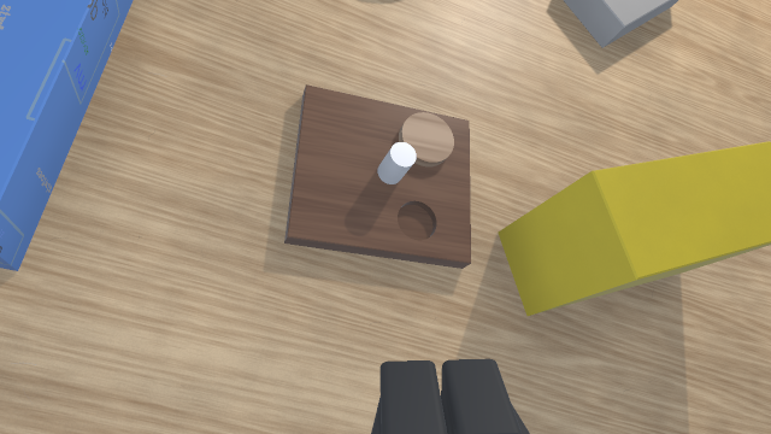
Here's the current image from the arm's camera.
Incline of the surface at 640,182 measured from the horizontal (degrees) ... 0
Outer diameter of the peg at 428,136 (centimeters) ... 3.3
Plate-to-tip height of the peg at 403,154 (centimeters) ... 2.3
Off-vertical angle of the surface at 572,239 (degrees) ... 0
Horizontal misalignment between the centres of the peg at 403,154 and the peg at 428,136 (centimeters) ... 3.2
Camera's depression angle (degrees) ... 63
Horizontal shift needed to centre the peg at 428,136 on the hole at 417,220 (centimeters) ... 5.1
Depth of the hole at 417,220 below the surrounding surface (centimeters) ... 0.6
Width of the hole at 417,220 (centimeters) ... 2.3
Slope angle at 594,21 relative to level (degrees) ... 90
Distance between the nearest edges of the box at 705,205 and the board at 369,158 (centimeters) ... 2.3
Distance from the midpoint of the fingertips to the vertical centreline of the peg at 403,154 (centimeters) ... 13.7
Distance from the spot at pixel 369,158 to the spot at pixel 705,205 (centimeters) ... 17.3
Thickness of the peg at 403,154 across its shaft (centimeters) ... 1.5
